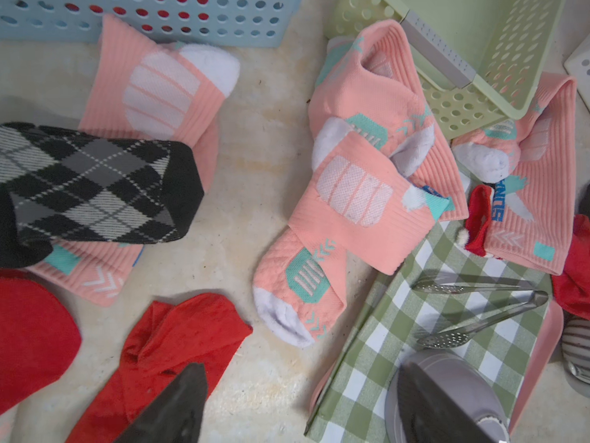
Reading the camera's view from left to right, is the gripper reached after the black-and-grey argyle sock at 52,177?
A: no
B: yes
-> B
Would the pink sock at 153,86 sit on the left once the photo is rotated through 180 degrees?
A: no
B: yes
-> A
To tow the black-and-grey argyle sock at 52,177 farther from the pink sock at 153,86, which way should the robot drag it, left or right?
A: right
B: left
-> B
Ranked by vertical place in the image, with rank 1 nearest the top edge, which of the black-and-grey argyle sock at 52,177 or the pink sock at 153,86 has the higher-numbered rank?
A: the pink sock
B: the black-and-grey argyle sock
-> B
